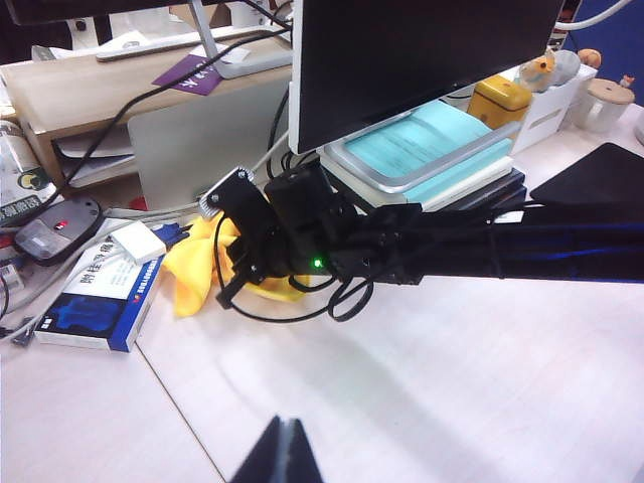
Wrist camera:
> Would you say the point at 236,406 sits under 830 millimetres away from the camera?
Yes
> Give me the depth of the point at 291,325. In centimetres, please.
The point at 291,325 sits about 54.3 centimetres away.
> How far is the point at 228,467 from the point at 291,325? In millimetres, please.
About 169 millimetres.
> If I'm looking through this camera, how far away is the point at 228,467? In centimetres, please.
About 42.2 centimetres from the camera.
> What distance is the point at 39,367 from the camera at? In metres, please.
Looks like 0.476 metres.
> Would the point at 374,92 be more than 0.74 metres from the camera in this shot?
No
